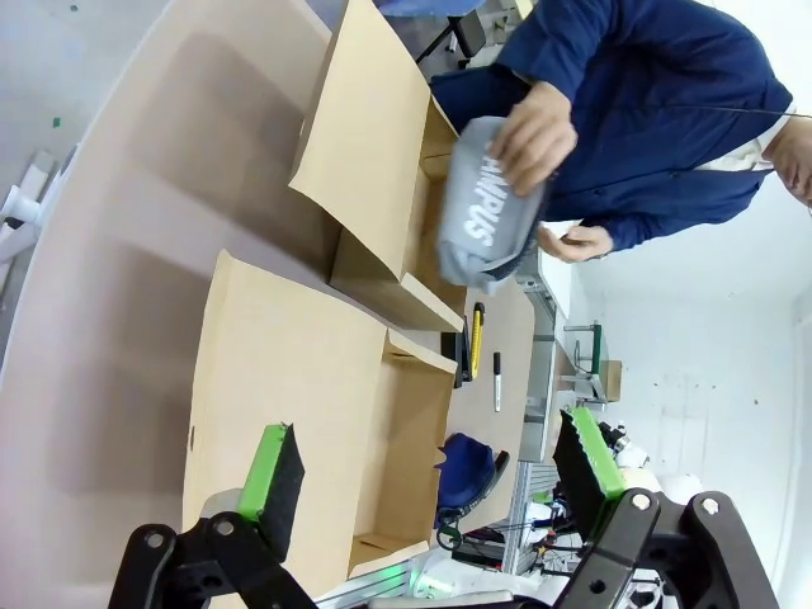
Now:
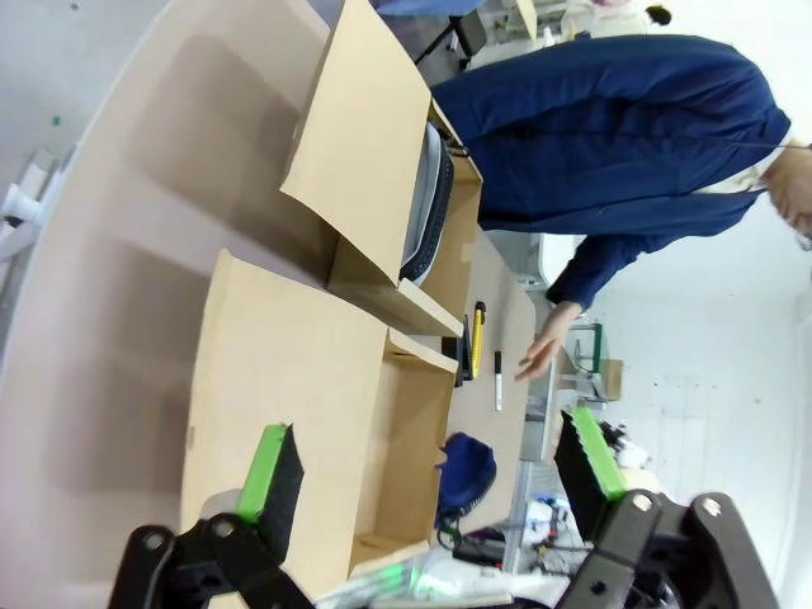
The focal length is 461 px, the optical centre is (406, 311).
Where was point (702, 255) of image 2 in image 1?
[702, 253]
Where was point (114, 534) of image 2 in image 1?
[114, 536]
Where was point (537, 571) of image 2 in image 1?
[536, 571]
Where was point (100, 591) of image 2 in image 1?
[101, 592]
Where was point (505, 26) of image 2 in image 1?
[504, 26]
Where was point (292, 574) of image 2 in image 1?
[292, 573]
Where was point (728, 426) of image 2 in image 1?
[728, 427]
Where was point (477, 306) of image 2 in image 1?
[476, 307]
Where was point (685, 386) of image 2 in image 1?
[684, 386]
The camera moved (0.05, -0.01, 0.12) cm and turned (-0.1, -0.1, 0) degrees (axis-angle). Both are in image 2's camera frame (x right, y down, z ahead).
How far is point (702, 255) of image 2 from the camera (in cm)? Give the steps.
Same point in image 1: (702, 253)
Lens distortion: too large to triangulate
Depth by eye ≈ 294.2 cm
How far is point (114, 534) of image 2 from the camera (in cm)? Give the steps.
Same point in image 1: (114, 536)
Lens distortion: too large to triangulate
Depth by eye ≈ 25.9 cm
